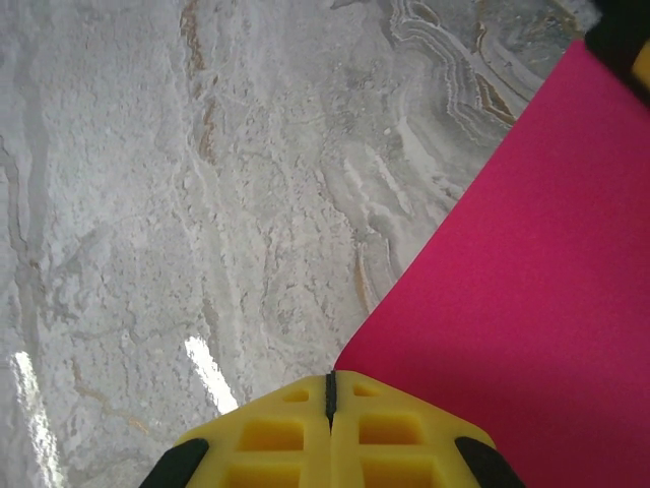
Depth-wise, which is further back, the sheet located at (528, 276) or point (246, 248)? point (246, 248)
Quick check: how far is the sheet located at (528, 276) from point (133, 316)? 142 mm
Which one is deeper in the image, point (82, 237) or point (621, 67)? point (82, 237)
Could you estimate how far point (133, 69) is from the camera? 203 mm
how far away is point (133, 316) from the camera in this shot 155 mm
